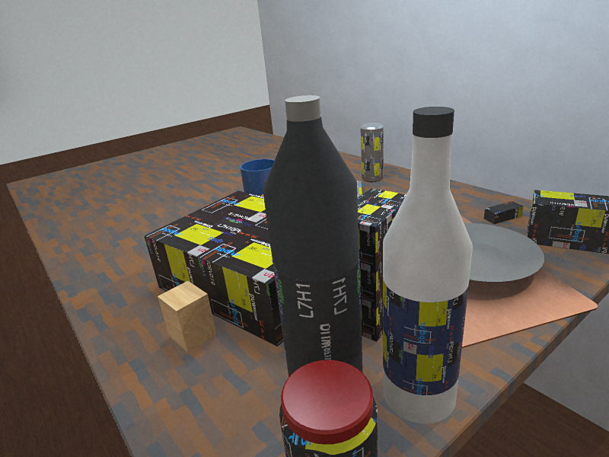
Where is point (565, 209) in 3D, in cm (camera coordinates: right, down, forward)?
(41.1, -2.9, 66.0)

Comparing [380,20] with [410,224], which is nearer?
[410,224]

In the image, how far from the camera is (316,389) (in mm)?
335

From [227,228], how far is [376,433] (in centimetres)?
38.7

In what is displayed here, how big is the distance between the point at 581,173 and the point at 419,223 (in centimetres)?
78.1

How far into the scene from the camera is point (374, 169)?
1005mm

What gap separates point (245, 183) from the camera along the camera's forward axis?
35.74 inches

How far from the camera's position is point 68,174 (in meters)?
1.31

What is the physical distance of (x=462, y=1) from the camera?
0.99 m

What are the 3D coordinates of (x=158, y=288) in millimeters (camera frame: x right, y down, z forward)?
(-237, 97, 684)

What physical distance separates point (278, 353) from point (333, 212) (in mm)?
244

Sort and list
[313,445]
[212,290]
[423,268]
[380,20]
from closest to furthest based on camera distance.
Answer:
[313,445]
[423,268]
[212,290]
[380,20]

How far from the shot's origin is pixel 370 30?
48.48 inches

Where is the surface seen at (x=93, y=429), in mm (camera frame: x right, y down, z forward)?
(-609, 580, 1211)

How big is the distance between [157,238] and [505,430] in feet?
3.34

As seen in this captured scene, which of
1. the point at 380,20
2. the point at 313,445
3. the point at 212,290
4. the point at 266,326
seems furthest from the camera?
the point at 380,20

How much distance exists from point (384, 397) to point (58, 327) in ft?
5.28

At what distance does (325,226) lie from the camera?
364mm

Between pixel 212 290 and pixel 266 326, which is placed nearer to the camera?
pixel 266 326

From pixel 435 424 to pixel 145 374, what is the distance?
0.34 m

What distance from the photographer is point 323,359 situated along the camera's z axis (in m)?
0.43

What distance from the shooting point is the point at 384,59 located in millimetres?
1226
